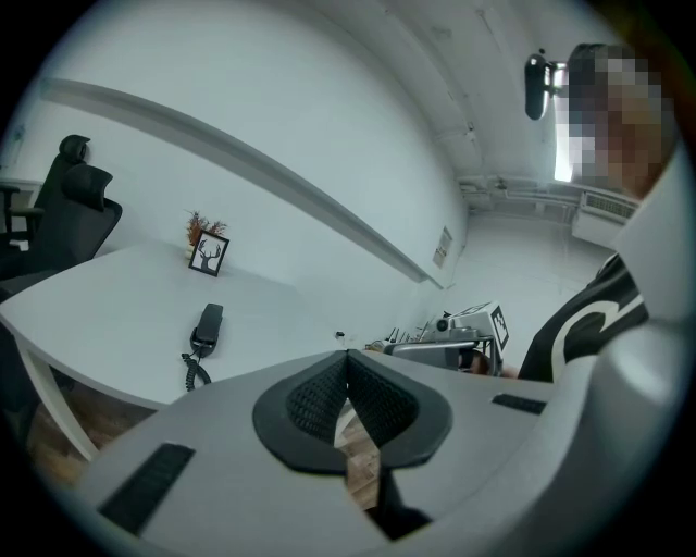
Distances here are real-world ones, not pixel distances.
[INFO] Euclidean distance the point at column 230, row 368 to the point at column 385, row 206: 1.39 m
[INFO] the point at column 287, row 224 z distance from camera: 1.03 m
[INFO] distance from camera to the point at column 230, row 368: 0.28 m
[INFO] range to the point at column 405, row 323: 2.24 m
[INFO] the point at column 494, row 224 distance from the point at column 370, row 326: 2.58 m
